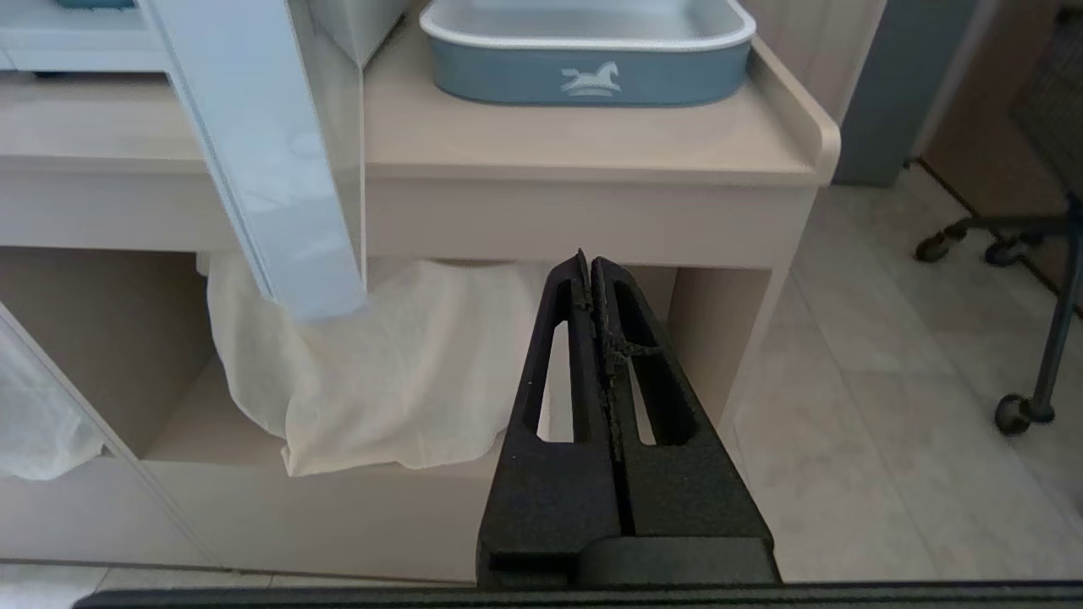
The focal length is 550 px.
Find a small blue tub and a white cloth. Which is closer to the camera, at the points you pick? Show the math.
Small blue tub: at (525, 52), depth ~ 50.5 cm
White cloth: at (382, 386), depth ~ 74.6 cm
Depths: 50.5 < 74.6
Closer to the camera: small blue tub
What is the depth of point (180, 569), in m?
1.054
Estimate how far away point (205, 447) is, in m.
0.809
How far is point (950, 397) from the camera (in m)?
1.371
